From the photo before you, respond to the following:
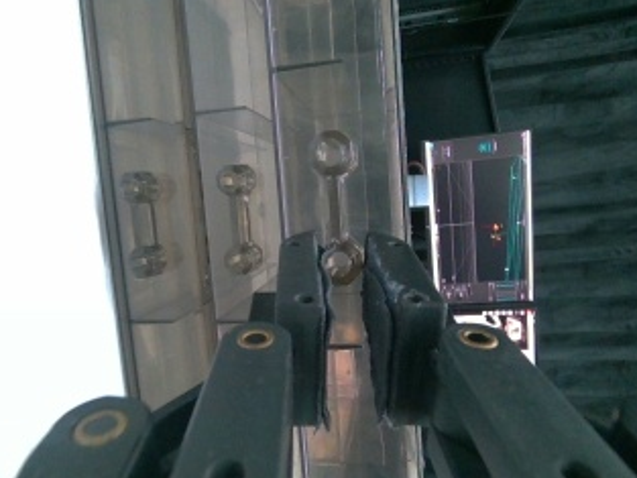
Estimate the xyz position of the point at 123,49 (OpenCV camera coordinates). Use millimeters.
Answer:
(-66, -64, 147)

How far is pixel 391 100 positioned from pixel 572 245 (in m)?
2.221

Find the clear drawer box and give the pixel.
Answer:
[182,118]

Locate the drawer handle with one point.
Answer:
[336,206]

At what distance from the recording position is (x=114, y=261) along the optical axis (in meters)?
0.156

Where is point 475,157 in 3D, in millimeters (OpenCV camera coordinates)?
(581, -303, 1663)

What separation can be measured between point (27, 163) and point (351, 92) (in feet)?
0.312

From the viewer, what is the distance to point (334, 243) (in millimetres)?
116

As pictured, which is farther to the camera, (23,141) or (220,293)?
(220,293)

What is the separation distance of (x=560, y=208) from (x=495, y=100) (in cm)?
56.9

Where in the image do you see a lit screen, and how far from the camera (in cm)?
(479, 212), 169.2 cm

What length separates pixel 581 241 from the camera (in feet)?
6.624

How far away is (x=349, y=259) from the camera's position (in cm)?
11.1

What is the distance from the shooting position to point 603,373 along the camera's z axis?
6.756 ft

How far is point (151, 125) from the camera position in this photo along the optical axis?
148mm

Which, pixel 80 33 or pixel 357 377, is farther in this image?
pixel 80 33

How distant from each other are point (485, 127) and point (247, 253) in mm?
2023

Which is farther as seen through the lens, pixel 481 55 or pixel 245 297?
pixel 481 55

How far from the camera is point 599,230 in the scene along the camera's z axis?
2006 millimetres

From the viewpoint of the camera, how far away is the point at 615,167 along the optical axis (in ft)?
6.481
